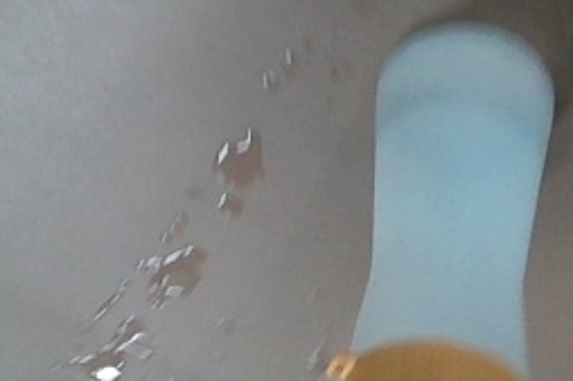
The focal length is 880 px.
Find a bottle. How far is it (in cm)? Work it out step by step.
Pixel: (454, 246)
Edges: (359, 312), (524, 324)
Apparent span = √((524 − 359)² + (324 − 312)²) = 165 px
Physical span ≈ 4.9 cm
Distance = focal length × physical span / apparent span = 880 × 4.9 / 165 = 26.1 cm
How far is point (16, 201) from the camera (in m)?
0.441
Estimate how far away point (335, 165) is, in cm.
39.6
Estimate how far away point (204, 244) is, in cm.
44.7
